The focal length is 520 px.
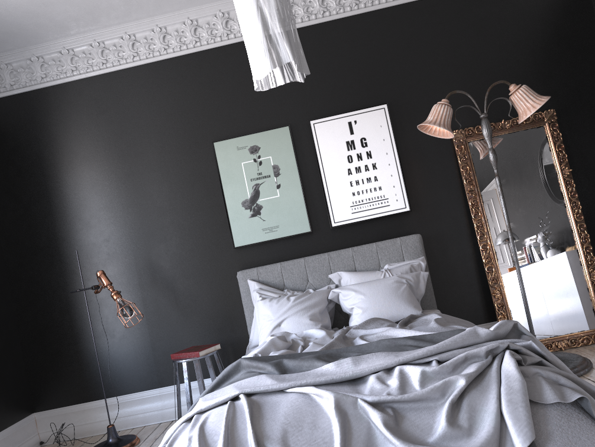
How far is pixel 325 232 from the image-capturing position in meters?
5.12

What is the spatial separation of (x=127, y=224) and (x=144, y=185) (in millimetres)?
432

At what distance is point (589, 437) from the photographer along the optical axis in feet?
7.19

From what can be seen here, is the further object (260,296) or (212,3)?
(212,3)

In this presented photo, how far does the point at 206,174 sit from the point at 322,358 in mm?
2784

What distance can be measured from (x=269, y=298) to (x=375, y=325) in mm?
1113

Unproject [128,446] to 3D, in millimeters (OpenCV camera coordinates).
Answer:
(-1453, 1918, 4476)

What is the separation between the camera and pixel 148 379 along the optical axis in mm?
5166

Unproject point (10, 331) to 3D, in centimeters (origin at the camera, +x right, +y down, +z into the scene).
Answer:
(-283, 107, 514)

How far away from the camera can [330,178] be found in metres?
5.09

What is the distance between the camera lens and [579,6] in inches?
199

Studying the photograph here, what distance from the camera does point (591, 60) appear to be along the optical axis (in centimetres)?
504

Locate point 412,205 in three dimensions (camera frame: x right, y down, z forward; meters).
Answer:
(1.11, -0.18, 5.08)

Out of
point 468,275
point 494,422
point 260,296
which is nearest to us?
point 494,422

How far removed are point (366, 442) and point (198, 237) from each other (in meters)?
3.25

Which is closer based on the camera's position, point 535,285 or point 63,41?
point 535,285

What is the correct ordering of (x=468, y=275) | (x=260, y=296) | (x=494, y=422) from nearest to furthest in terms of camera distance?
(x=494, y=422) < (x=260, y=296) < (x=468, y=275)

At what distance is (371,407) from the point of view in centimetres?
236

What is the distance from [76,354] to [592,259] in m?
5.02

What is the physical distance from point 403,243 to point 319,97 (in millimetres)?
1644

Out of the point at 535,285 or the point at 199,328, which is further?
the point at 199,328

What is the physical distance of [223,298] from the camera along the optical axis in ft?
16.9

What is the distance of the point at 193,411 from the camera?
9.05 ft
